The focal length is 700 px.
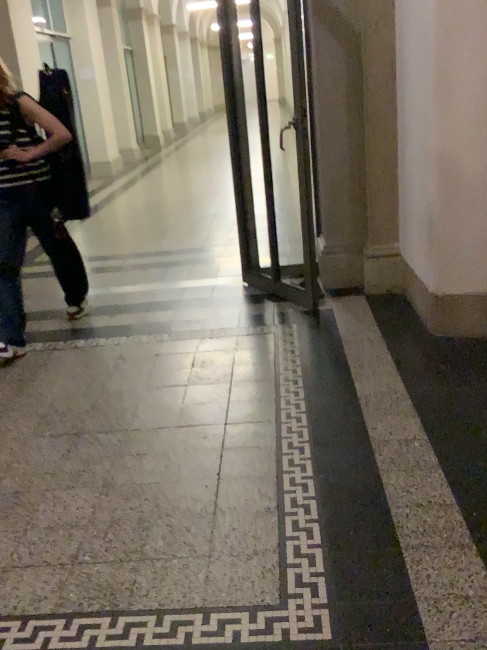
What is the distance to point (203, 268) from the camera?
4.92 meters

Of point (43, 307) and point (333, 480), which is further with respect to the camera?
point (43, 307)

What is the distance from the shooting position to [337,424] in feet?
8.80

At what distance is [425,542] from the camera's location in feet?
6.48

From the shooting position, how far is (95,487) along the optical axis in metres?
2.42

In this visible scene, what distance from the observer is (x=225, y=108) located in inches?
173

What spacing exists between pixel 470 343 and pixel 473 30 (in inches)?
54.3

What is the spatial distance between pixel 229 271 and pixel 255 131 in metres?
0.95

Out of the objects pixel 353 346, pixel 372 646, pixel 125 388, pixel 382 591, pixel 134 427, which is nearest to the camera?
pixel 372 646

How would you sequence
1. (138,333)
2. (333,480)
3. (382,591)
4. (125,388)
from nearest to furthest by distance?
1. (382,591)
2. (333,480)
3. (125,388)
4. (138,333)

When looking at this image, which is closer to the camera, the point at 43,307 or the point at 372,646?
the point at 372,646

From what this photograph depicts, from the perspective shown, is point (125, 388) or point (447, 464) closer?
point (447, 464)

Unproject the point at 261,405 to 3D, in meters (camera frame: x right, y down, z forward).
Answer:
(0.08, 0.33, 2.89)

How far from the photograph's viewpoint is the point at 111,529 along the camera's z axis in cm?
218

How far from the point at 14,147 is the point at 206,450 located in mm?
2140

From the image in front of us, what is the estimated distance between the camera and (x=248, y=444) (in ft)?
8.53

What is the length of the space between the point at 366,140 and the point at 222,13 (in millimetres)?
1250

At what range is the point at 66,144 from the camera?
12.4 feet

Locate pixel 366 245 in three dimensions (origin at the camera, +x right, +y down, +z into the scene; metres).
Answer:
(0.74, -0.48, 4.19)

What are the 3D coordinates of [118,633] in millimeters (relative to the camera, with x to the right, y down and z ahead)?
(-311, 765, 1752)

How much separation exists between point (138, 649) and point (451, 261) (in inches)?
90.3

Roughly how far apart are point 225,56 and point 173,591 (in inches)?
136

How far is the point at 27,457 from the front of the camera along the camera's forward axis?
267 centimetres
